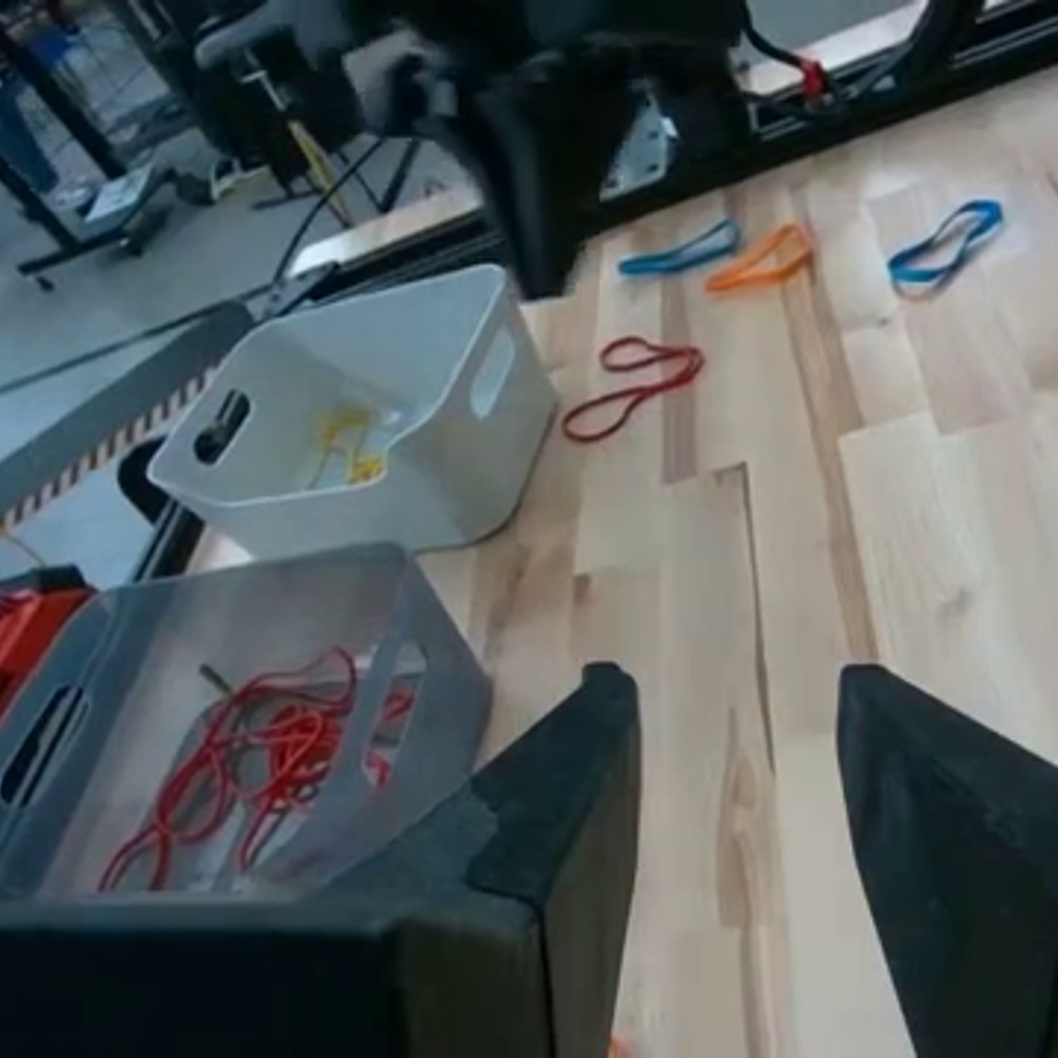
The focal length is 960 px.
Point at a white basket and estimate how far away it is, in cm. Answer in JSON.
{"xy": [401, 368], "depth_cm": 58.2}
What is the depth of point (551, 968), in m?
0.06
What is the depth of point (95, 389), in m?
3.32
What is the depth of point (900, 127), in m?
0.61
